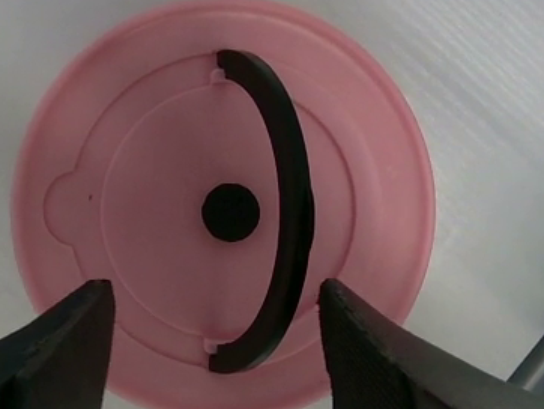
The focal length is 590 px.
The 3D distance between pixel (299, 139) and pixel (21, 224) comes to 0.080 m.
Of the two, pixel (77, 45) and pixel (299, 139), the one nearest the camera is pixel (299, 139).
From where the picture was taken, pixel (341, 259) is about 0.176 m away.
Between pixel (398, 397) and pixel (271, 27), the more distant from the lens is pixel (271, 27).
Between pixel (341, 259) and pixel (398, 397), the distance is 0.092 m.
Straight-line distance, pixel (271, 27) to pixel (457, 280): 0.102 m.
